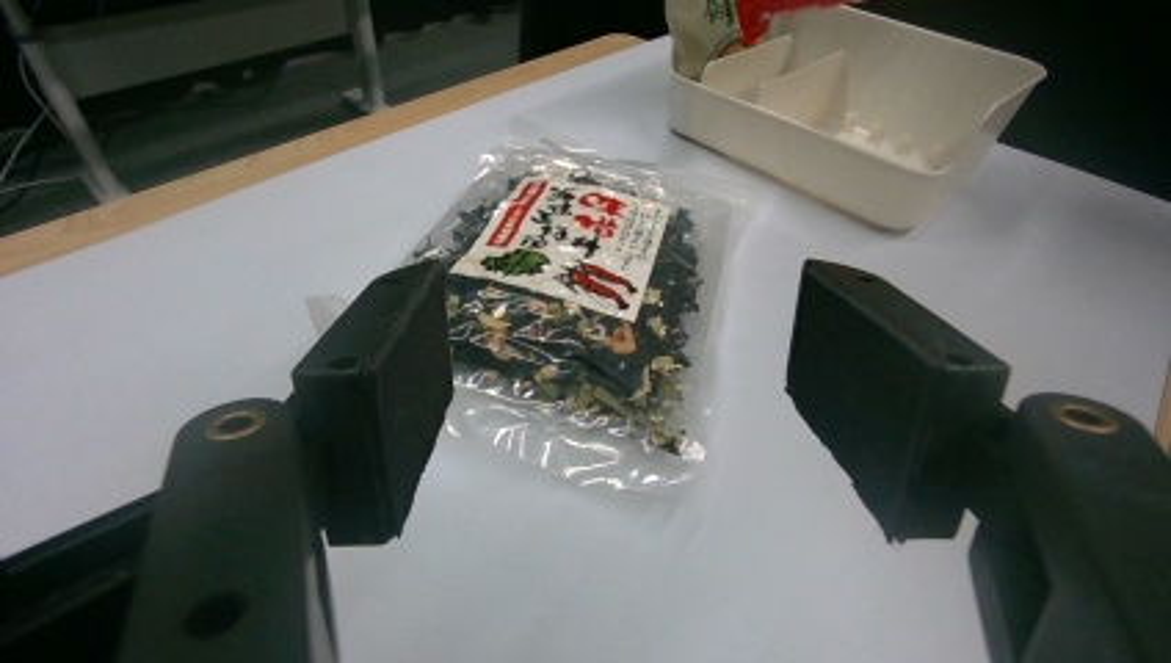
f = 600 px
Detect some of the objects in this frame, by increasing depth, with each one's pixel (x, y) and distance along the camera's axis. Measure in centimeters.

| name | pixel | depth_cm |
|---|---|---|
| clear plastic food packet | [581, 296] | 30.7 |
| white plastic bin | [868, 114] | 50.1 |

